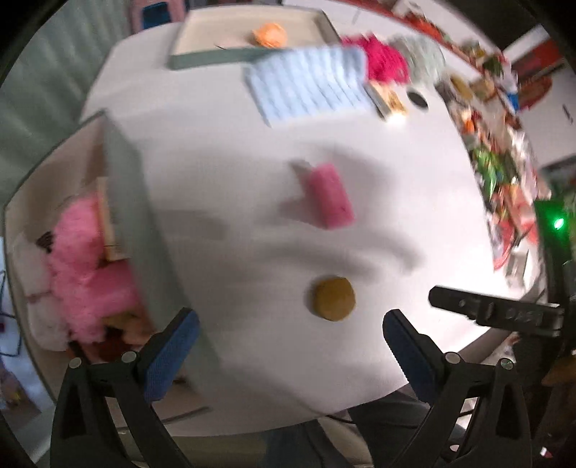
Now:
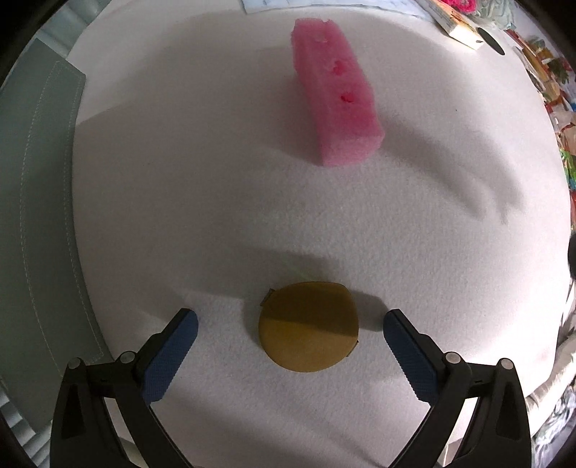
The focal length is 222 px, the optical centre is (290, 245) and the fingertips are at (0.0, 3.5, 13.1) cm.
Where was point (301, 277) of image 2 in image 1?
[326, 275]
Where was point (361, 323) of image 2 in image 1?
[357, 295]
